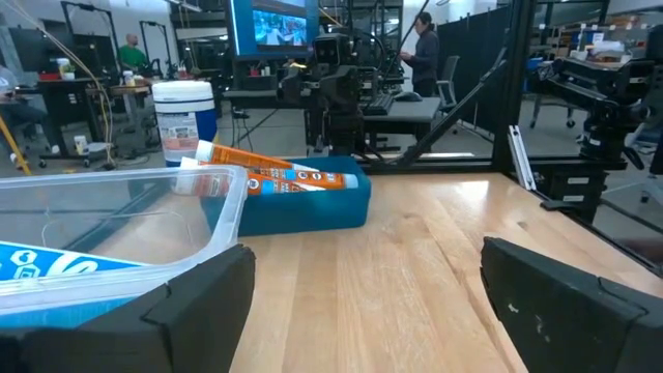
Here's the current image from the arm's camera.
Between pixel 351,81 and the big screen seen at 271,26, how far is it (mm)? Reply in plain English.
Just about 963 millimeters.
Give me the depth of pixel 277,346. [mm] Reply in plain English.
304 millimeters, roughly.
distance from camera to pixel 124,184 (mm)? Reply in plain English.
309 millimeters from the camera.
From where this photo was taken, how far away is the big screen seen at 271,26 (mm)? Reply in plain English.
1317 millimeters.
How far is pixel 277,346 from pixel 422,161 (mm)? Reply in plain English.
It's about 586 millimeters.
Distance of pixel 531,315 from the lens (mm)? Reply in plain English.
Estimated at 81 millimeters.
